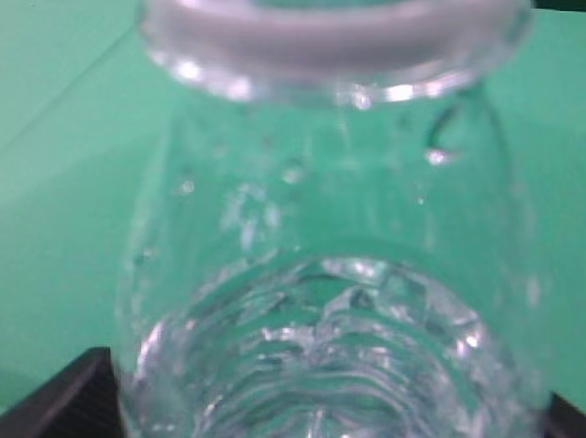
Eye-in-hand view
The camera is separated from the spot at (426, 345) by 0.215 m.
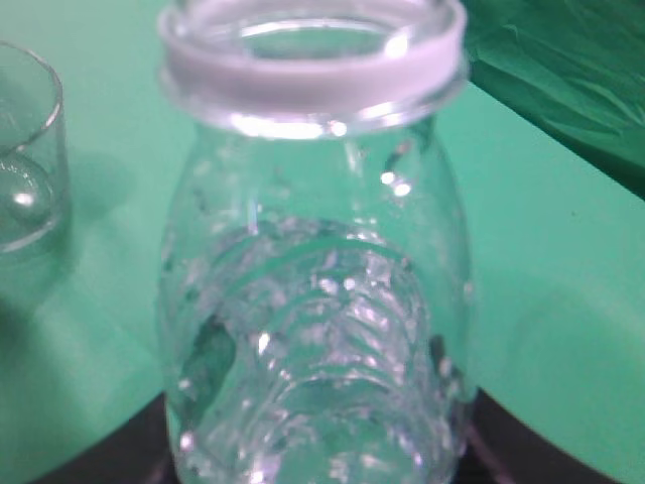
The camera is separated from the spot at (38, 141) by 0.230 m.
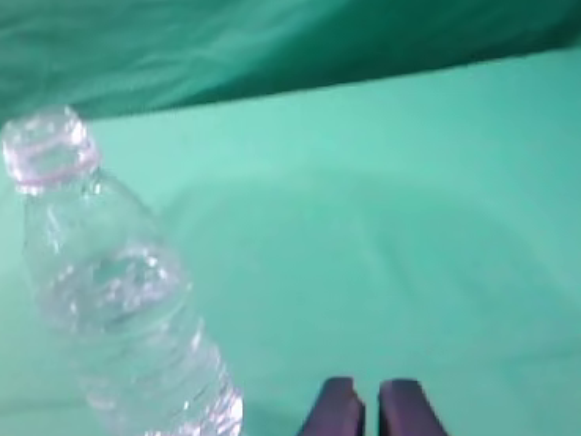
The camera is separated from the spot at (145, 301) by 0.305 m.
